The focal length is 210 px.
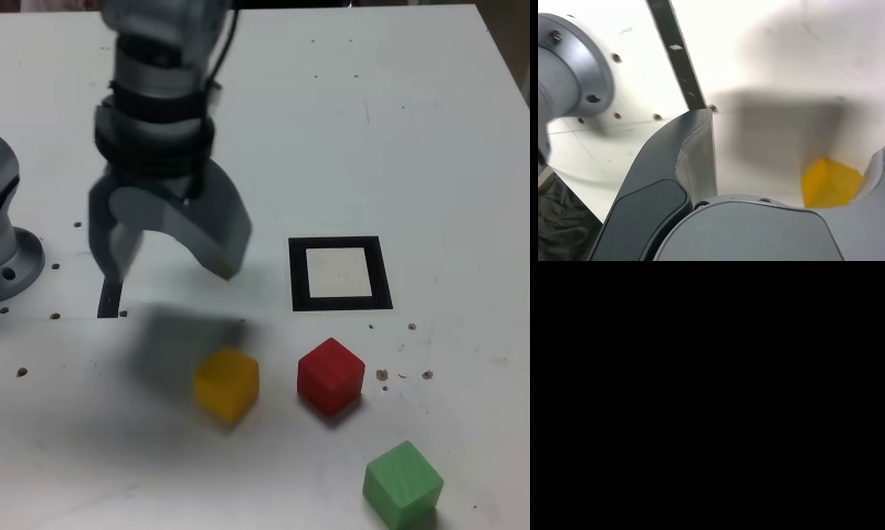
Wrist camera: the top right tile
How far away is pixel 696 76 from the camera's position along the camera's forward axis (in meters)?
0.192

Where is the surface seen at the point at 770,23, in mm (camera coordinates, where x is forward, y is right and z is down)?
(154, 45, -78)

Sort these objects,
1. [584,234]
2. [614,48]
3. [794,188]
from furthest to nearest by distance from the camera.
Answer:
[584,234], [794,188], [614,48]

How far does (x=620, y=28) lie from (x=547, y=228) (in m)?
0.680

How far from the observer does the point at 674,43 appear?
0.586 ft

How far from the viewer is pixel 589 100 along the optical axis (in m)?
0.215

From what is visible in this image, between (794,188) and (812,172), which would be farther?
(794,188)

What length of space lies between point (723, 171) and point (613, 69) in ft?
0.535

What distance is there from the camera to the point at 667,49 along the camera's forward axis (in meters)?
0.183

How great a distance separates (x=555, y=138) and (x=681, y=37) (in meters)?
0.246

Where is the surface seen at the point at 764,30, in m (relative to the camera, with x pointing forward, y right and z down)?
(0.157, 0.041, -0.075)

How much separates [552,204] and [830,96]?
77.0 cm

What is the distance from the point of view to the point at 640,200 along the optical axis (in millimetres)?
69

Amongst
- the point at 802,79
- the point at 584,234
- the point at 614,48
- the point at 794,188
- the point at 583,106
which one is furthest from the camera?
the point at 584,234

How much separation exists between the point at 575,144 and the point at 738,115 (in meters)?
0.237

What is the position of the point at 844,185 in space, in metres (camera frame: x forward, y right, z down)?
(0.187, 0.120, 0.049)

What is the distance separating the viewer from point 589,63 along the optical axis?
0.634 feet

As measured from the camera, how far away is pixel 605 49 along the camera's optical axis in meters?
0.197

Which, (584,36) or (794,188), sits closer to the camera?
(584,36)

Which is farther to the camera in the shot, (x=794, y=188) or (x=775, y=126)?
(x=794, y=188)

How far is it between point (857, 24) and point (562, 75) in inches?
9.30

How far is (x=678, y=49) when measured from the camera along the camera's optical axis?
18.1 cm

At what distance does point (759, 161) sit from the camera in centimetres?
23.5
